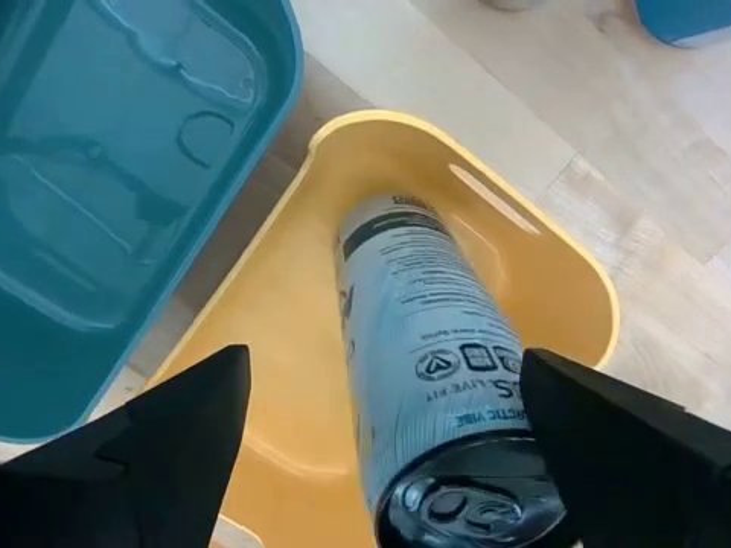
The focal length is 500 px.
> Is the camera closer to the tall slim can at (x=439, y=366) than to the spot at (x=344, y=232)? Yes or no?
Yes.
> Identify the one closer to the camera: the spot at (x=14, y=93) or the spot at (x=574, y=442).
spot at (x=574, y=442)
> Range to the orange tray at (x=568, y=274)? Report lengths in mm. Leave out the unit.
204
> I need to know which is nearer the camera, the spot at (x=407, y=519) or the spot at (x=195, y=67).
spot at (x=407, y=519)
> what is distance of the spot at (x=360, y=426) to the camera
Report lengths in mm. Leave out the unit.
130
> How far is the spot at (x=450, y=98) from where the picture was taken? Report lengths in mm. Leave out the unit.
242
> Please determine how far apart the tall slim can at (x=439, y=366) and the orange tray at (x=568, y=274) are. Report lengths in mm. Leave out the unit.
108
